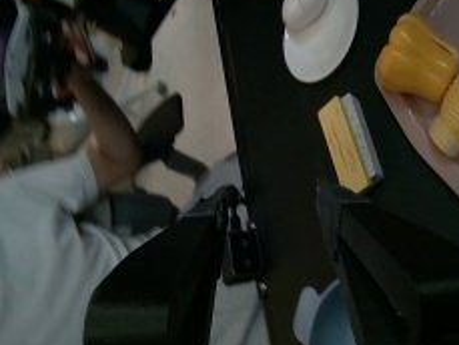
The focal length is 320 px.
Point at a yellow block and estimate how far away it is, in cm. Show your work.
Pixel: (349, 169)
Opposite edges: (328, 151), (353, 142)
Size in pixels = √((353 − 328)² + (151 − 142)²) = 27 px
Real size ≈ 2.6 cm
Depth = focal length × real size ÷ size in pixels = 320 × 2.6 ÷ 27 = 30.8 cm
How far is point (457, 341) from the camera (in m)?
0.070
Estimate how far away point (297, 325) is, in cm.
30.1
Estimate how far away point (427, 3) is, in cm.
29.2
